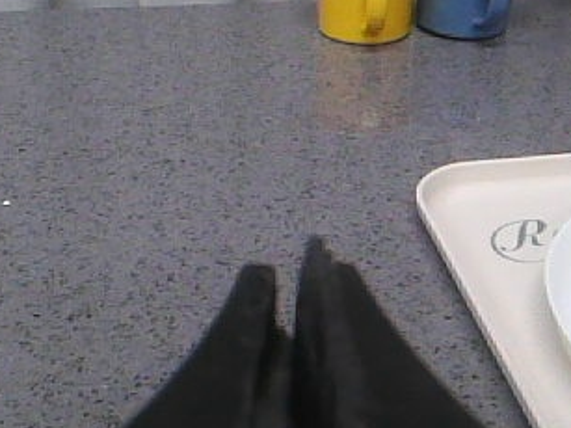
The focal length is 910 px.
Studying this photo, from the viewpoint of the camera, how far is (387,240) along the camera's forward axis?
0.416 meters

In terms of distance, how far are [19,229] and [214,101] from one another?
0.537 ft

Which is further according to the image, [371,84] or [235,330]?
[371,84]

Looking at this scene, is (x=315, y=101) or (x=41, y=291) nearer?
(x=41, y=291)

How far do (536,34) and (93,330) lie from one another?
417 millimetres

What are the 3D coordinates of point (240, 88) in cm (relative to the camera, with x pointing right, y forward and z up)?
(-2.8, 56.3, 7.8)

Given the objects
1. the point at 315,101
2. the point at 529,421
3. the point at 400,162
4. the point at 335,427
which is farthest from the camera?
the point at 315,101

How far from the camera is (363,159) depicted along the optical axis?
48.3 cm

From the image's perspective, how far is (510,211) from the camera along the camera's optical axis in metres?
0.435

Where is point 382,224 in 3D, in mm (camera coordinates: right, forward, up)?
(45, 428, -5)

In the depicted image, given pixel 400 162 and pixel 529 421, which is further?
pixel 400 162

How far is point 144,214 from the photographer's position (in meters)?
0.436

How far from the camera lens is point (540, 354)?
0.350m

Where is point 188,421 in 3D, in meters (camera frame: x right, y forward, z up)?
(-0.008, 0.082, -0.018)

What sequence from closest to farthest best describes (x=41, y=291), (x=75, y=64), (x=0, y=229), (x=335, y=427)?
(x=335, y=427) < (x=41, y=291) < (x=0, y=229) < (x=75, y=64)

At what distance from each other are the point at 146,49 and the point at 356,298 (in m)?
0.534

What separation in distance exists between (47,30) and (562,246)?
0.419 m

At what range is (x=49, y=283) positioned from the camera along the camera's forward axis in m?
0.388

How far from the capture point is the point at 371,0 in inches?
23.19

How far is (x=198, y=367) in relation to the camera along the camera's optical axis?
0.308 ft

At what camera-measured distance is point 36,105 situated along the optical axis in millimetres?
540

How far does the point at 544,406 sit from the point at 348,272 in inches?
9.26

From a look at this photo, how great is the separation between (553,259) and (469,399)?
0.237ft
